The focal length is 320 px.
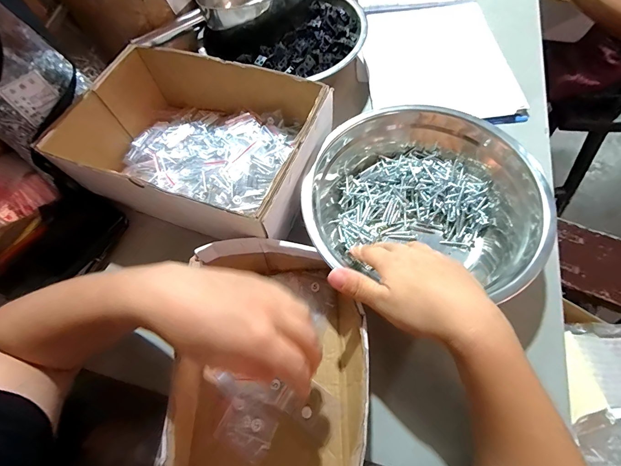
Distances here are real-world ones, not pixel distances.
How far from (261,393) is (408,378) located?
152 millimetres

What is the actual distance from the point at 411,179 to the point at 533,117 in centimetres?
22.8

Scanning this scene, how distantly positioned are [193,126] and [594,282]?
0.792 m

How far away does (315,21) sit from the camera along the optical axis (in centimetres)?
46.5

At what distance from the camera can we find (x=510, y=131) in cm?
44.8

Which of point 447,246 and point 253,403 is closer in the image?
point 253,403

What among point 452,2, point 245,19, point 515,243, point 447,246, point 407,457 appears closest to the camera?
point 407,457

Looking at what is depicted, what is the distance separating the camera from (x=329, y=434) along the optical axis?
300mm

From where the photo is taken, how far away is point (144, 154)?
17.74 inches

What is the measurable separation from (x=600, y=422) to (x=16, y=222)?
955 mm

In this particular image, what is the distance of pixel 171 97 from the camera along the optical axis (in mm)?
485

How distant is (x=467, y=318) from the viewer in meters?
0.228

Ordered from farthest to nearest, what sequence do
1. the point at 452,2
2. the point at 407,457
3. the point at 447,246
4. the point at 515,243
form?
the point at 452,2
the point at 447,246
the point at 515,243
the point at 407,457

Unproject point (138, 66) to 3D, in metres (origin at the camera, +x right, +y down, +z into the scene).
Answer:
(-0.234, -0.226, 0.431)

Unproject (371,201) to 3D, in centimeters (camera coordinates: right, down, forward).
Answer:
(7.7, -4.0, 39.9)

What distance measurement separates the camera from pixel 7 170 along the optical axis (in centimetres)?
40.1

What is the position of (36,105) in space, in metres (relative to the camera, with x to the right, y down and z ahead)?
(-0.312, -0.145, 0.361)

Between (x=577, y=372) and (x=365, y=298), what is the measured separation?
56.3cm

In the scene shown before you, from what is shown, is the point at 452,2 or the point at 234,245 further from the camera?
the point at 452,2

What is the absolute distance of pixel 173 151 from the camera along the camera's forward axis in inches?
17.13

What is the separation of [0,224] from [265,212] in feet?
1.210

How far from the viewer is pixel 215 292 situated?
0.763ft

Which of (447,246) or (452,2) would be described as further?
(452,2)
